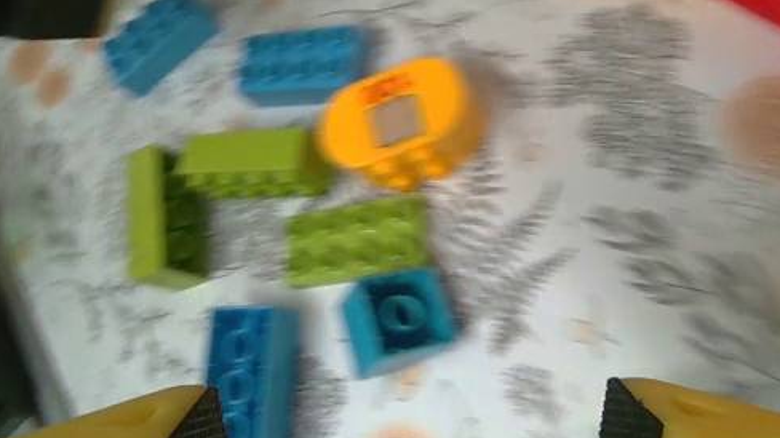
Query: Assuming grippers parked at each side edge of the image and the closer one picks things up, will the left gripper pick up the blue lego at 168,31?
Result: yes
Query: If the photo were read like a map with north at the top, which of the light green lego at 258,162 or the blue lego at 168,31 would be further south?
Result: the light green lego
